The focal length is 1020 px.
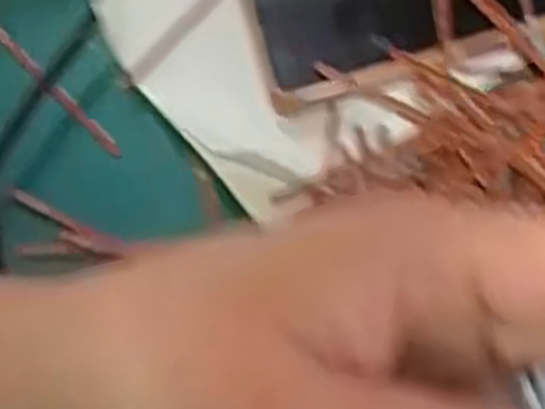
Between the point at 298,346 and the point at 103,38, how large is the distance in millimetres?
307

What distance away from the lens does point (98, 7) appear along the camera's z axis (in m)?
0.460

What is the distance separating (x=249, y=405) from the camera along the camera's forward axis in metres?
0.184

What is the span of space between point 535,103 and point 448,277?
0.709 feet

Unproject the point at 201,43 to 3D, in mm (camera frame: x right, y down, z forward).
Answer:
(-32, -72, 459)

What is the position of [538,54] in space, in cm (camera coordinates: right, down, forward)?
(11.0, -6.2, 41.0)

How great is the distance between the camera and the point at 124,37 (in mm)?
463

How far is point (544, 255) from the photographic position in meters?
0.194

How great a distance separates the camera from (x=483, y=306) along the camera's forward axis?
202 millimetres

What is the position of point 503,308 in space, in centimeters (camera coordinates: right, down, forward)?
(4.5, 2.1, 20.0)

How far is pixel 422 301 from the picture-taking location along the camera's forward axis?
20.0cm

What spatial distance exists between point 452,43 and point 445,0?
30 mm

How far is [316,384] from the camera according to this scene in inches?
7.29

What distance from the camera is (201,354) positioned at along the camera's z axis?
184 mm

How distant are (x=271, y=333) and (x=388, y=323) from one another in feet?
0.094

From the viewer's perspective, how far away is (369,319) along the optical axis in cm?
20.0
